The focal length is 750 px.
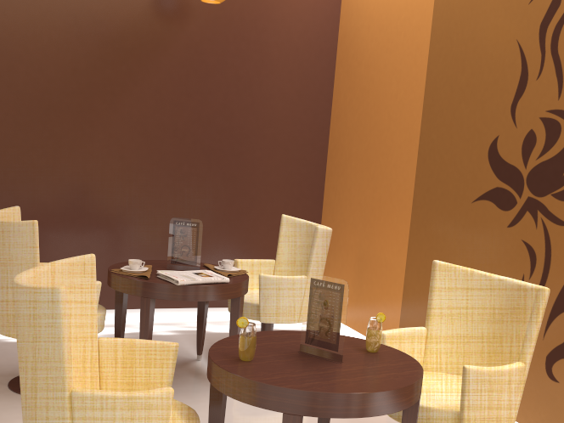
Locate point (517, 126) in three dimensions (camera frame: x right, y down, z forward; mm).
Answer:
(1349, -489, 4282)

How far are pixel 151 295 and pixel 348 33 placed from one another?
3.14 metres

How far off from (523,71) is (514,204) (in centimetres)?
75

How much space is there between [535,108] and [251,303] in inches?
86.0

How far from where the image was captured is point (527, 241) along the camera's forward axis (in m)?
4.14

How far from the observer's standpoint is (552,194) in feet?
13.0

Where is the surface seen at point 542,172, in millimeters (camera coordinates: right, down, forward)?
(1420, -212, 4063)

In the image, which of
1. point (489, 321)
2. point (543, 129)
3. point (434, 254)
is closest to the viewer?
point (489, 321)

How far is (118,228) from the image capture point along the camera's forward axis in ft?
19.8

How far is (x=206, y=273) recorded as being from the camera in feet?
15.0

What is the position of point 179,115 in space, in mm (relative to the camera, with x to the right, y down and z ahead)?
(-817, -769, 6153)

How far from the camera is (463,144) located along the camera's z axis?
477cm

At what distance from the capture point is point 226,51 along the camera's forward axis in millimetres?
6249

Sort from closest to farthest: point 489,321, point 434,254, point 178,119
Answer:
point 489,321 < point 434,254 < point 178,119

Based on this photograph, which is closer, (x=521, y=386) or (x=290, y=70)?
(x=521, y=386)

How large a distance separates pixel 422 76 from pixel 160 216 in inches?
93.3

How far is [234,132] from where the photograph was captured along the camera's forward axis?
635 centimetres

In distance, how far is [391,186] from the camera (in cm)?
559

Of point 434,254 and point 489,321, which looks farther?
point 434,254

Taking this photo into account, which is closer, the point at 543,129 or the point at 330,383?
the point at 330,383

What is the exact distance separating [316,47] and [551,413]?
3.81 metres

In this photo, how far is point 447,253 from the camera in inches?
192

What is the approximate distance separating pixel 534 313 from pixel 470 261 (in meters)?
1.43
